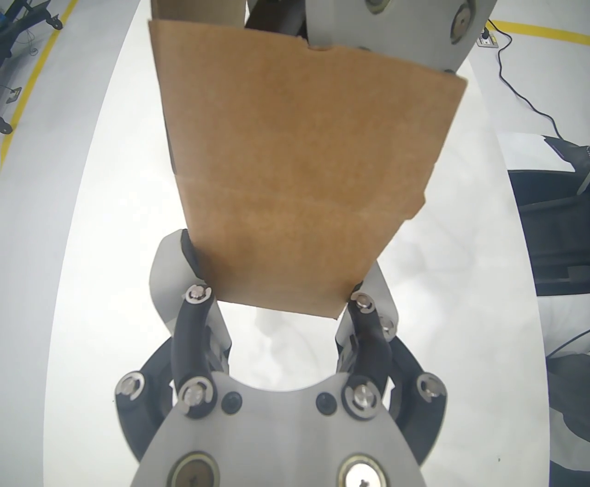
For the spot at 182,331 and the spot at 91,268, which is farther from the camera?
=> The spot at 91,268.
Estimate the real-world distance between the spot at 457,254 and the spot at 91,268.
=> 44.5 centimetres.
If I'm looking through this camera, how far away is the spot at 457,254?
=> 25.1 centimetres.
The spot at 447,272 and the spot at 79,110: which is further from the camera?
=> The spot at 79,110.
Which sits further from the lens, the spot at 48,248 or the spot at 138,272?
=> The spot at 48,248.
Any idea how far the spot at 447,272 is from the spot at 48,248?
=> 156.2 centimetres.
Between the spot at 138,272 and the spot at 182,331, what's the distance?
=> 23.2 centimetres.
